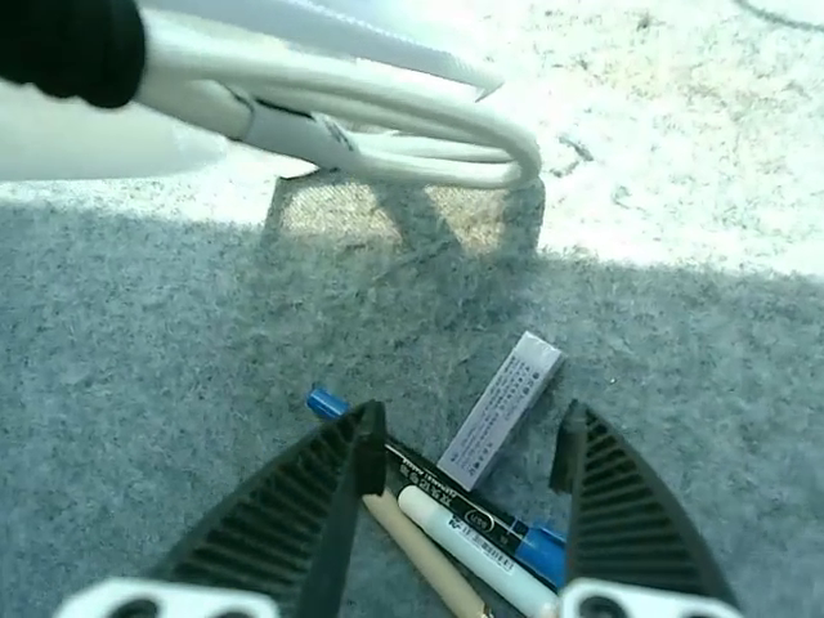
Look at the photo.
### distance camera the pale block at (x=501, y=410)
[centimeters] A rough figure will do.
21 centimeters

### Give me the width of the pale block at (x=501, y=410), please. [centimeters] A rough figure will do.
2 centimeters

